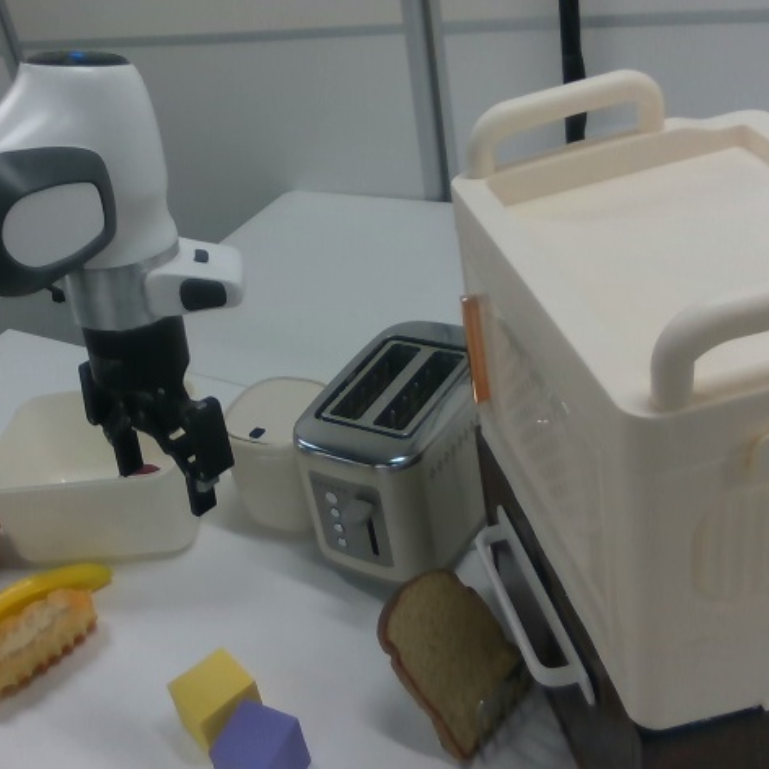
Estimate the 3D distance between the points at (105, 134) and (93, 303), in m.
0.119
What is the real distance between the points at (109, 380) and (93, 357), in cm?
2.1
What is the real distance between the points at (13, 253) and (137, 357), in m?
0.146
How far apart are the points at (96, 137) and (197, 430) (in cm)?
21.9
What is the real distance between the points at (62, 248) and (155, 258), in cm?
8.6
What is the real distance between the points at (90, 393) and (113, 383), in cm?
8.9
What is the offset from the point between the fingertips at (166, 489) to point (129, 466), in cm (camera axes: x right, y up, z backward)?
-3.4, 1.7, -2.3
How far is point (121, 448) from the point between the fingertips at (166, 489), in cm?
5.2
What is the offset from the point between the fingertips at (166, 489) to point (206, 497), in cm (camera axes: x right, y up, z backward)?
3.5, -0.1, 4.9
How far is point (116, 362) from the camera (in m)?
0.709
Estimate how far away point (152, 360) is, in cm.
71.1
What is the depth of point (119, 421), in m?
0.781
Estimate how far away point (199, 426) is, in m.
0.714
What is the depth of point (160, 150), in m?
0.664
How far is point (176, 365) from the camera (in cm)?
72.7
